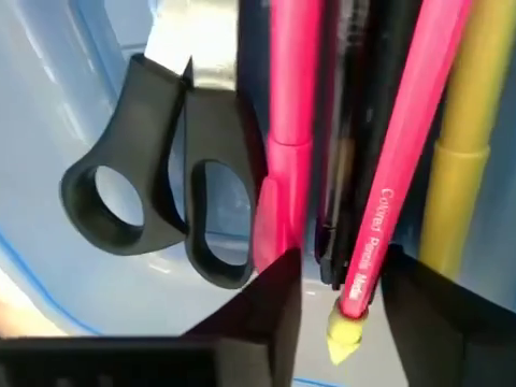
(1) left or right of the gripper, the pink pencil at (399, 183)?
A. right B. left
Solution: A
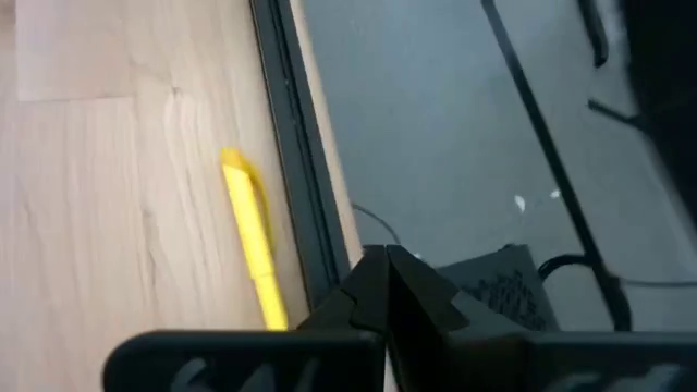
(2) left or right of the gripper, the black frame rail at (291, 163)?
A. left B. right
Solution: A
